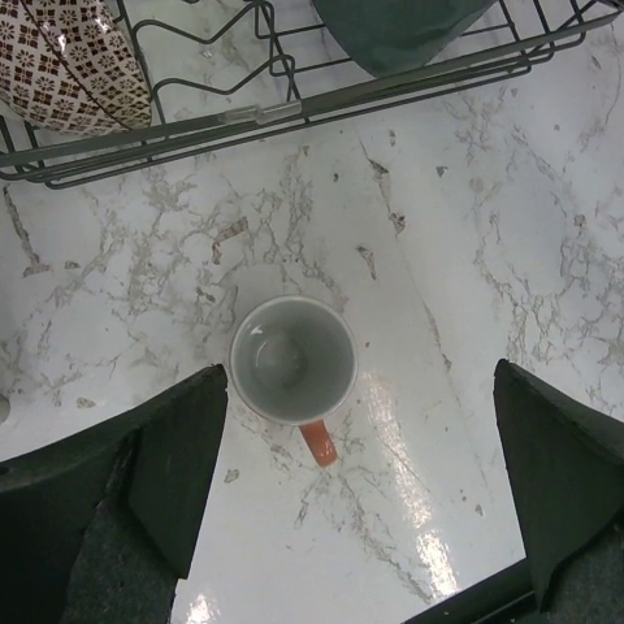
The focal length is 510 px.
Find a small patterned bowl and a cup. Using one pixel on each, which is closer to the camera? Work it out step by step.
Small patterned bowl: pixel (59, 61), depth ~ 23.2 cm
Cup: pixel (293, 347), depth ~ 35.0 cm
Compare the depths: 23.2 < 35.0
Closer: small patterned bowl
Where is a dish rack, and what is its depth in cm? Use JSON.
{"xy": [289, 81], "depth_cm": 38.0}
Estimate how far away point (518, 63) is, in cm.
42.9
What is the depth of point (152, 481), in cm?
9.7
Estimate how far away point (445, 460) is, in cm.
37.4
